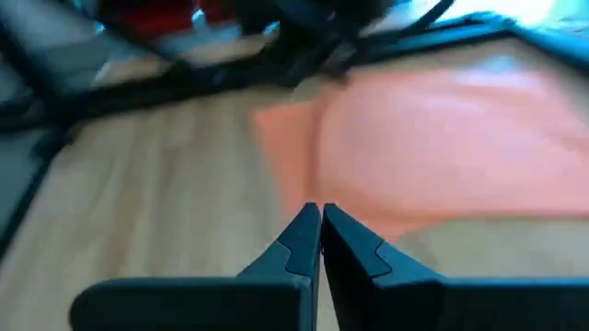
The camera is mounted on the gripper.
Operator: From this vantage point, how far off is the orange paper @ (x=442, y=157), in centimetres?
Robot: 34.1 cm
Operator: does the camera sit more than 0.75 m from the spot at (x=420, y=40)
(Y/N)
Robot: N
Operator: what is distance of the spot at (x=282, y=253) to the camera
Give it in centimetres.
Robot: 6.7 cm
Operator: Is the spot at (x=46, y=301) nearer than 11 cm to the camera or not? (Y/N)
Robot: N
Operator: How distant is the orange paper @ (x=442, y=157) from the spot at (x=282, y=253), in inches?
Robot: 12.8 in
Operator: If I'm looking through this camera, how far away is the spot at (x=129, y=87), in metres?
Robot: 0.494 m
